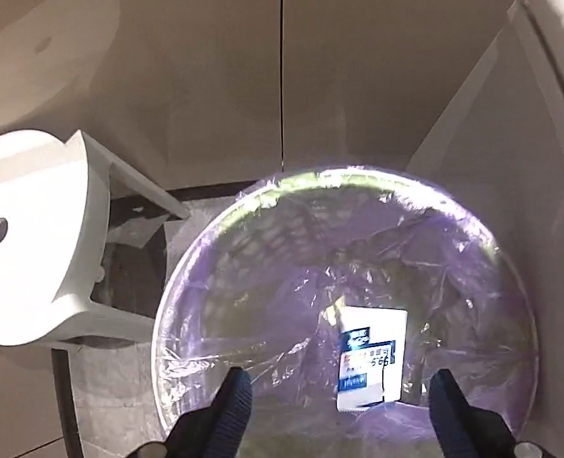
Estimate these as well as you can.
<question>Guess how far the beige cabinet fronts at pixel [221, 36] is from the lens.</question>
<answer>Roughly 14.6 inches from the viewpoint.</answer>
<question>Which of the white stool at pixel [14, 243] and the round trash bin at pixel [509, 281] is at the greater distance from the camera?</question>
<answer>The white stool is the more distant one.</answer>
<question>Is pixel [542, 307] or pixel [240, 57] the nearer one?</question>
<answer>pixel [542, 307]</answer>
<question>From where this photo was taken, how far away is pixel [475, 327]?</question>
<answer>10.4 inches.</answer>
